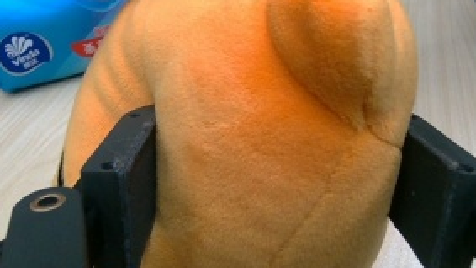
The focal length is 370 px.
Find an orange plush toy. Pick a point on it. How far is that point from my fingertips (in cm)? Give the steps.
Where the fingertips would meet: at (266, 130), depth ≈ 11.4 cm
Orange plush toy: at (266, 58), depth ≈ 7.2 cm
Ahead = object depth - fingertip depth = 7.2 - 11.4 = -4.2 cm
Right of the fingertips ≈ -0.3 cm
Down from the fingertips ≈ -1.7 cm
Total distance = √(ahead² + right² + down²) = √((-4.2)² + (-0.3)² + (-1.7)²) = 4.5 cm
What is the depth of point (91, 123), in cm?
9.2
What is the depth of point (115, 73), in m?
0.090
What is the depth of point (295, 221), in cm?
7.1
